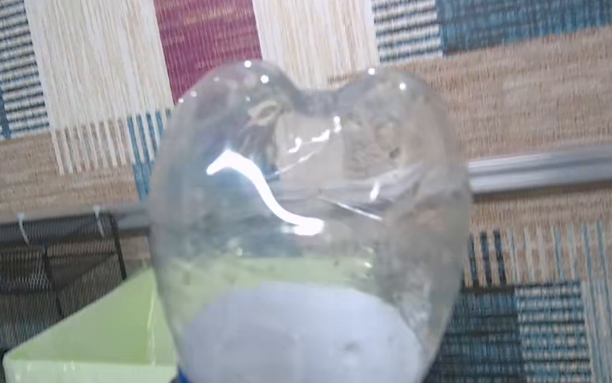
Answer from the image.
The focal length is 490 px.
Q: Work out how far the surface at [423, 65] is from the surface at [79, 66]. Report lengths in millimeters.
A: Close to 455 millimeters.
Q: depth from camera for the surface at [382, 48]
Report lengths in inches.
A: The camera is 21.5 inches from the surface at [382, 48].
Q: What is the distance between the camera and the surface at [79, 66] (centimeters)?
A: Around 64.9 centimeters.
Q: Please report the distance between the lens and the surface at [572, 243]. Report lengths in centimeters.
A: It's roughly 54.8 centimeters from the lens.
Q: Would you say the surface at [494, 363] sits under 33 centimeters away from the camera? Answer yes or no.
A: No
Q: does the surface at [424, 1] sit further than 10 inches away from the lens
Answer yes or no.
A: Yes
